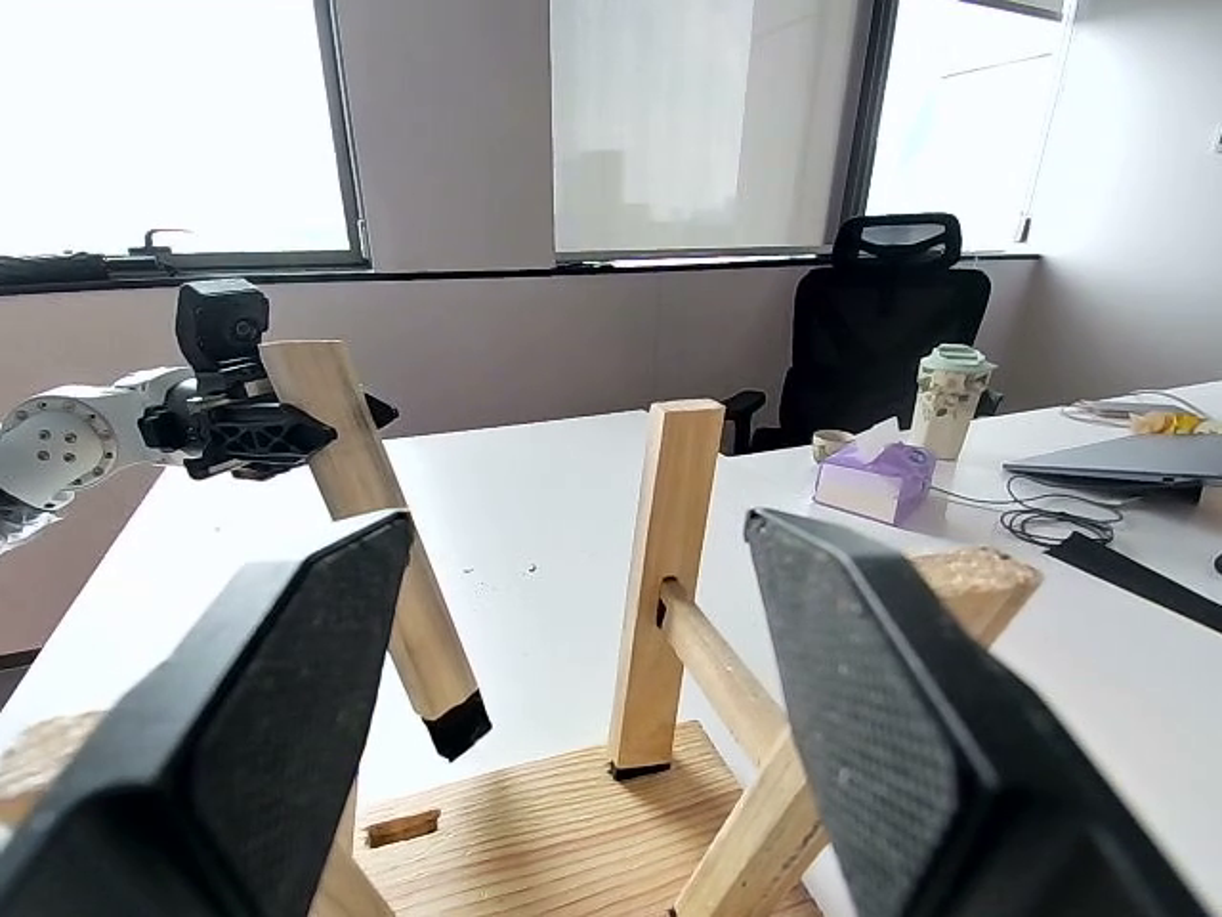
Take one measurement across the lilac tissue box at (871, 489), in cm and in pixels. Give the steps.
Actual size ≈ 7.4 cm
Edge pixels: (866, 514), (880, 452)
Size in pixels = √((880 − 866)² + (514 − 452)²) = 64 px
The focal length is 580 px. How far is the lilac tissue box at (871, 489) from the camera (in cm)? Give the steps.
Distance = focal length × actual size ÷ size in pixels = 580 × 7.4 ÷ 64 = 67.1 cm
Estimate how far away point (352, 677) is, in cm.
8.4
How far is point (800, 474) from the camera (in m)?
0.793
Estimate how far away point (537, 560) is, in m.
0.597
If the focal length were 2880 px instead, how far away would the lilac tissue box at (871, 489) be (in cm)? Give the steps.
Distance = focal length × actual size ÷ size in pixels = 2880 × 7.4 ÷ 64 = 333.0 cm
